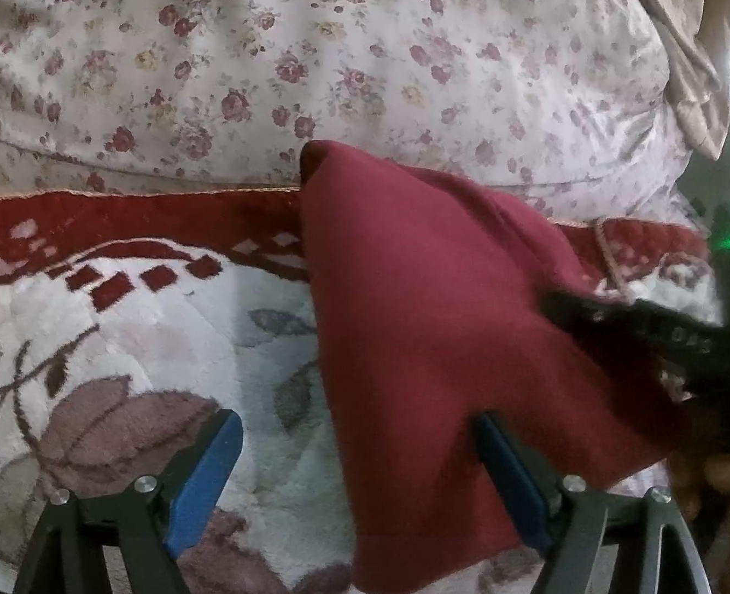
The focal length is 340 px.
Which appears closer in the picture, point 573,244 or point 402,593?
point 402,593

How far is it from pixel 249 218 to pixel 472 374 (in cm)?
20.6

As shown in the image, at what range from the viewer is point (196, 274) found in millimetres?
191

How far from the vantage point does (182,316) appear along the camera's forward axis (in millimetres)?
165

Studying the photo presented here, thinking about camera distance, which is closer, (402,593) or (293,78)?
(402,593)

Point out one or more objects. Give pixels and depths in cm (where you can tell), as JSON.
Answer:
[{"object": "dark red garment", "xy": [420, 338]}, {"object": "beige cloth", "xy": [693, 64]}, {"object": "floral white duvet", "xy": [310, 64], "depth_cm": 25.3}]

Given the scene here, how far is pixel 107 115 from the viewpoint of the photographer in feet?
0.69

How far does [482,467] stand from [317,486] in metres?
0.07

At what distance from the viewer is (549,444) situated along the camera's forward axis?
0.348 feet

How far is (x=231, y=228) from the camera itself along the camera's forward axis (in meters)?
0.24

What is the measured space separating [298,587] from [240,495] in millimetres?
45

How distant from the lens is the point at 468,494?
0.10 meters

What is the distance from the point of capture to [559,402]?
0.12 meters

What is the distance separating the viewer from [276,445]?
13.1cm

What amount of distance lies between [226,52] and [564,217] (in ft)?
1.52

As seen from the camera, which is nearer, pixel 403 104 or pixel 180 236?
pixel 180 236

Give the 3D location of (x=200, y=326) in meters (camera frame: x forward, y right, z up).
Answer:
(0.164, -0.088, -0.014)

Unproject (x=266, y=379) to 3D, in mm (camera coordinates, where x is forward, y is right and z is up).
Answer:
(152, -47, -39)
